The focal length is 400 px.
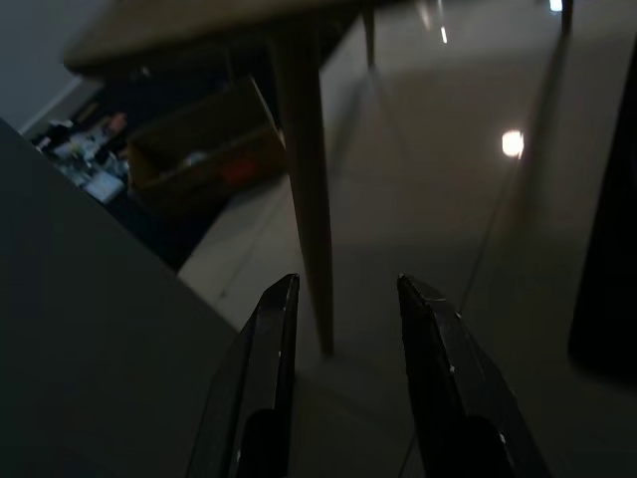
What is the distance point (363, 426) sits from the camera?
795 mm

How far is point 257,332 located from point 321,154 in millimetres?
411

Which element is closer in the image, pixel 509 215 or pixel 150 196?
pixel 509 215

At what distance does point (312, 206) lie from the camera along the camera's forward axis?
1.730ft

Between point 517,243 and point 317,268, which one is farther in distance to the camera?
point 517,243

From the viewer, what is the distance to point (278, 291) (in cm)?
9.9

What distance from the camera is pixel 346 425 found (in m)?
0.805

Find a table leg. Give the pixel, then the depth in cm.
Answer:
(307,168), 47.8 cm

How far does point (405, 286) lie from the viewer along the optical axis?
0.349ft

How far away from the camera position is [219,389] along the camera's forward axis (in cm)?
7.3

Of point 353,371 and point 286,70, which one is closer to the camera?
point 286,70

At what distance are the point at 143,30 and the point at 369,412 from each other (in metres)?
0.746

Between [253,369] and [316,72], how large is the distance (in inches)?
14.20

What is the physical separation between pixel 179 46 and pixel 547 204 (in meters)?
0.893

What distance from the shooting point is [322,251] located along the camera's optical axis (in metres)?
0.597

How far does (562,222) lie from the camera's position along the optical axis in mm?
887

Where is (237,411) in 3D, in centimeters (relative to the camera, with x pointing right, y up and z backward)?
(-1.4, -2.9, -6.7)

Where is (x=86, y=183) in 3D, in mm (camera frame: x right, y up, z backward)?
(-845, 200, -1437)
